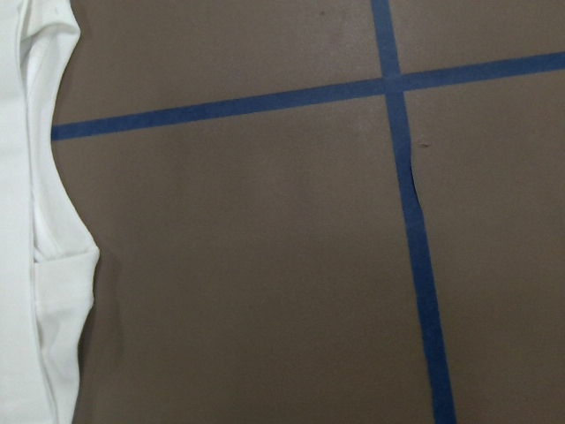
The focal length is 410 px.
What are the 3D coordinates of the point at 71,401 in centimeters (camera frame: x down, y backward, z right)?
(9.6, -20.5, -10.7)

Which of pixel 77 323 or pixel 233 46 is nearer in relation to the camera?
pixel 77 323

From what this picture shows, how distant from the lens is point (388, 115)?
0.725 feet

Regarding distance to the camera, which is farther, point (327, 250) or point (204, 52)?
point (204, 52)

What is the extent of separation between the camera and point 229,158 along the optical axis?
227 millimetres

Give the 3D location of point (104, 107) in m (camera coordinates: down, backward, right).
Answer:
(-0.061, -0.243, -0.106)

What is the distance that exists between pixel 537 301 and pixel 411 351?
0.063 metres

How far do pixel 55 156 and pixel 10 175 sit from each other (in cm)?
2.5

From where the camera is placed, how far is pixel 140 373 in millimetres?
207

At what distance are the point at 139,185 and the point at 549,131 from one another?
220mm

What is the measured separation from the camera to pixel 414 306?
7.81 inches

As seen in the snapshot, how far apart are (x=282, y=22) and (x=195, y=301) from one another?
0.549 feet

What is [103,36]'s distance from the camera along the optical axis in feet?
0.833

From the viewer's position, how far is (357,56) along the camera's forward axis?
23.1 cm

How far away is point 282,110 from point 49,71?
5.83 inches

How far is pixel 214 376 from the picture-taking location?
0.664 ft

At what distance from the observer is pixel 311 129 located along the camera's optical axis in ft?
0.737

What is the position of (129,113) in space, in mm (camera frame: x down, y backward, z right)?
(-57, -240, -91)

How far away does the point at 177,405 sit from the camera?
0.661ft

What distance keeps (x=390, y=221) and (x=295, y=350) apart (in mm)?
80

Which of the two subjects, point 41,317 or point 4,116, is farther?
point 4,116
